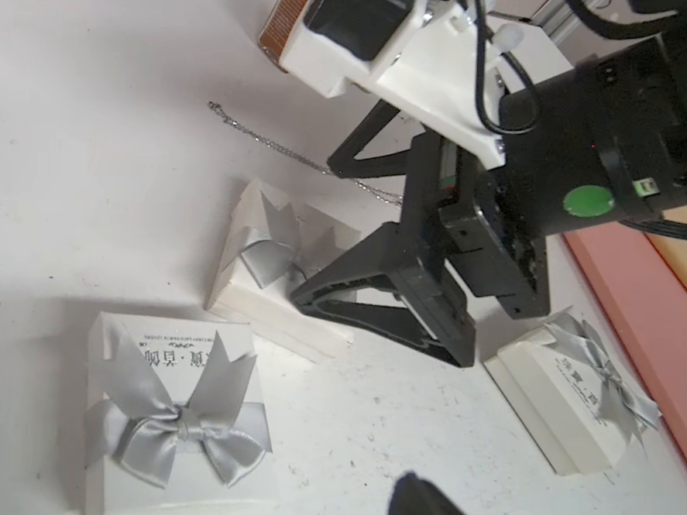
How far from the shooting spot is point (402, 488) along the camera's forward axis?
10.4 centimetres

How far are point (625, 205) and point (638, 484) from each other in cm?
25.8

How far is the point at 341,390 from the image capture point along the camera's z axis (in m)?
0.313

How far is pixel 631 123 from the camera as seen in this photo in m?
0.216

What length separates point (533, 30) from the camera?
79.9 centimetres

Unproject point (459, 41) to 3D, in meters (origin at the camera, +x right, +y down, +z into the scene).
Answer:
(0.041, -0.078, 0.216)

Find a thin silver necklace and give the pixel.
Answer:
(279,149)

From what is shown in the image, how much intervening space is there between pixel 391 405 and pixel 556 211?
0.146 m

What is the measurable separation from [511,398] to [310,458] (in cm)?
15.6

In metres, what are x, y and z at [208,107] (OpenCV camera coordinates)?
(-0.097, -0.103, 0.365)

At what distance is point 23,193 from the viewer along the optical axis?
24.7 cm

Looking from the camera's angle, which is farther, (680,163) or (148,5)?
(148,5)

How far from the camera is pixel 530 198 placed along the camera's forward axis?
23.4 centimetres

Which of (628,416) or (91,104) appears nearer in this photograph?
(91,104)

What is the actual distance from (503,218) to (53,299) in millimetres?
201

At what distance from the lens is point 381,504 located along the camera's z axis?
29.3cm

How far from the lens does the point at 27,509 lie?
19.0cm

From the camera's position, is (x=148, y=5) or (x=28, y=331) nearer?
(x=28, y=331)
